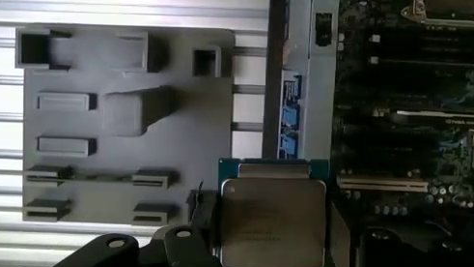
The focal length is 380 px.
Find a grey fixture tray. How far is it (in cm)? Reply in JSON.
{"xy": [125, 124], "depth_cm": 25.8}
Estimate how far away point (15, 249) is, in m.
0.41
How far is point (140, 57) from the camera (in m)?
0.39
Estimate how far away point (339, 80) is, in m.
0.38
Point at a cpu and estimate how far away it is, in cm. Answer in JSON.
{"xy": [274, 227], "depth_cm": 15.5}
